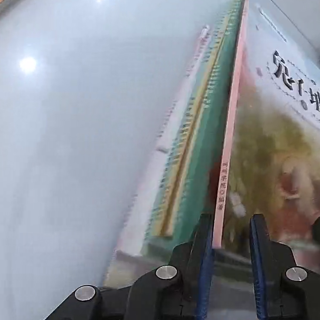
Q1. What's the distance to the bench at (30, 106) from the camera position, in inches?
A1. 6.2 in

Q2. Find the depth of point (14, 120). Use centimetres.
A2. 15.0 cm

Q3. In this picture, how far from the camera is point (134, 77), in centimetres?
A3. 19.6 cm

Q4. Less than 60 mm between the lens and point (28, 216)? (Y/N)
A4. N

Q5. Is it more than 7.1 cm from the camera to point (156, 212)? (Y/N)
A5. Y

